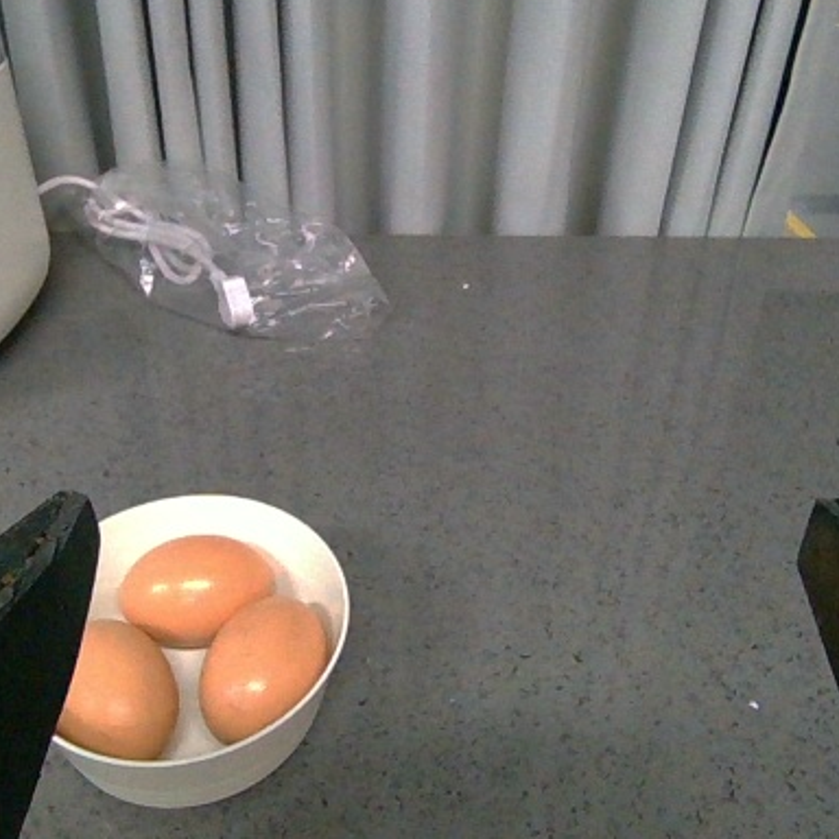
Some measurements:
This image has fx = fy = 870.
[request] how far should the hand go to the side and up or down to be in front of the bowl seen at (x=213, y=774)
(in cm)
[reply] 5.6 centimeters left; 18.8 centimeters down
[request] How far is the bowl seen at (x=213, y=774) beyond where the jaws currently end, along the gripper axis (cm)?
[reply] Roughly 8.8 centimeters
